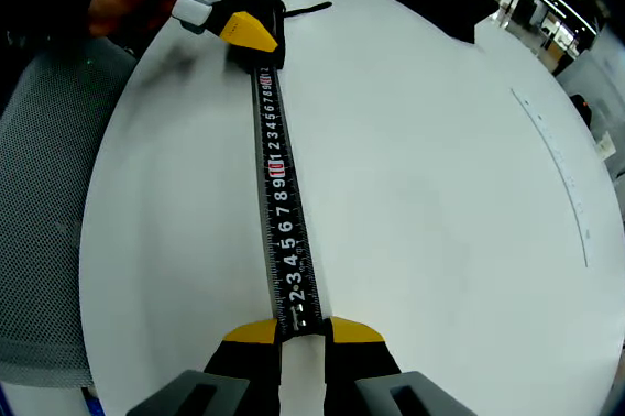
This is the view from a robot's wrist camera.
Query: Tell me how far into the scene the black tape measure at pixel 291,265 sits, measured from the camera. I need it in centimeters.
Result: 11.9cm
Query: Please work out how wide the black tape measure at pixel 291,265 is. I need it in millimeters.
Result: 24mm
